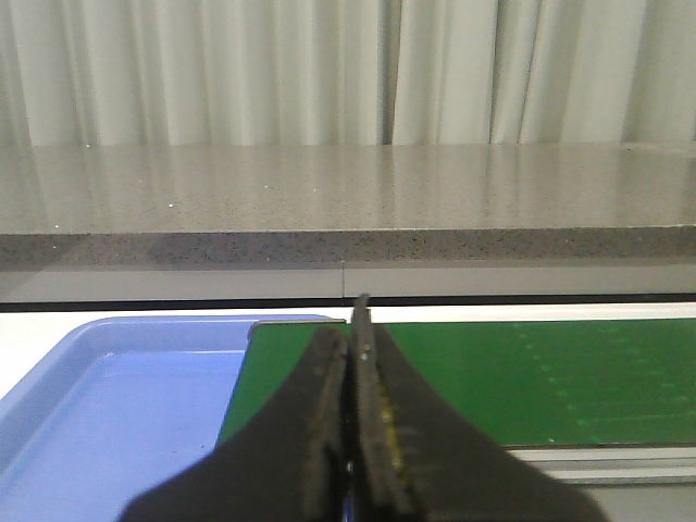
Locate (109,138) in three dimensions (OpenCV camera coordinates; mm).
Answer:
(-530, -217, 1187)

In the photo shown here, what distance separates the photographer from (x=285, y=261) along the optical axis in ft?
1.994

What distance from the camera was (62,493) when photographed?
0.357m

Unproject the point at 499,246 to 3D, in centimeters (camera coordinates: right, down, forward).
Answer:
(17.0, 1.1, 60.1)

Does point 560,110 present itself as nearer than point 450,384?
No

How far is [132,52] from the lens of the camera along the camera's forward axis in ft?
3.663

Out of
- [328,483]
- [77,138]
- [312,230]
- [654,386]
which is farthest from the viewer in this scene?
[77,138]

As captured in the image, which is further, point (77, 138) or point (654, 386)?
point (77, 138)

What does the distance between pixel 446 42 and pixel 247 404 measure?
0.998 meters

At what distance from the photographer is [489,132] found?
1.211 m

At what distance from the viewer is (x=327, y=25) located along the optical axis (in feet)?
3.729

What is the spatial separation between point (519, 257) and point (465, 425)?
0.558m

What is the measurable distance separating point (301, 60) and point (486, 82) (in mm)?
404

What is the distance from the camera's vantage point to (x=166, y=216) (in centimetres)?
65.3

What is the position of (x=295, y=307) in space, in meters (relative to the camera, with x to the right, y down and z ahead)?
(-0.064, 0.084, 0.634)

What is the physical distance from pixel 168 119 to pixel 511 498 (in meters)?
1.220

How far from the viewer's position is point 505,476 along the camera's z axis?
6.4 centimetres

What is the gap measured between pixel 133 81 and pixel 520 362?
1038mm

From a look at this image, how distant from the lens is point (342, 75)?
1176mm

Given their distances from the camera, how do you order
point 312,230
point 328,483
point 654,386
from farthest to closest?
point 312,230, point 654,386, point 328,483

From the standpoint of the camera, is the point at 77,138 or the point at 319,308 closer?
the point at 319,308

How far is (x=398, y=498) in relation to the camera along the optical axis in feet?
0.209

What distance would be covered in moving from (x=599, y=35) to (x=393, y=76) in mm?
446
